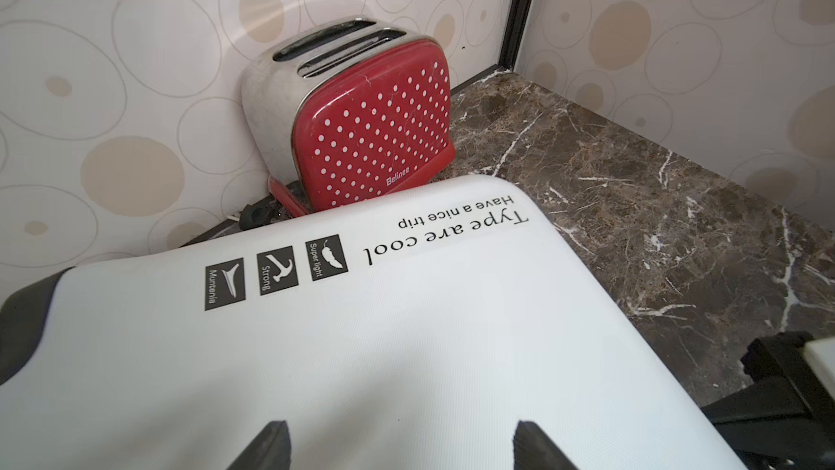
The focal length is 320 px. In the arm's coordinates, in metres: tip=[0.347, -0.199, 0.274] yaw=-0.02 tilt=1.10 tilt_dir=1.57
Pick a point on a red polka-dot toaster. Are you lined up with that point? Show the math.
Red polka-dot toaster: pixel (343, 94)
Where the gripper would land if lowered vertically: (405, 458)
Error right in the picture ≈ -0.064 m
Error up in the picture ≈ 0.318 m
Picture right, in the arm's axes = (cos(yaw), sin(yaw)) = (cos(-0.02), sin(-0.02)) = (1.000, -0.020)
Picture up, in the arm's axes = (-sin(yaw), cos(yaw)) = (0.020, 1.000)
Move = error right × picture right + error up × picture up = -0.064 × (1.000, -0.020) + 0.318 × (0.020, 1.000) = (-0.058, 0.319) m
Goal = tip + move = (0.347, -0.199) + (-0.058, 0.319) = (0.289, 0.120) m
Length of the move = √((-0.058)² + 0.319²) = 0.324 m
Lined up (within 0.02 m)? 0.324 ≥ 0.02, so no
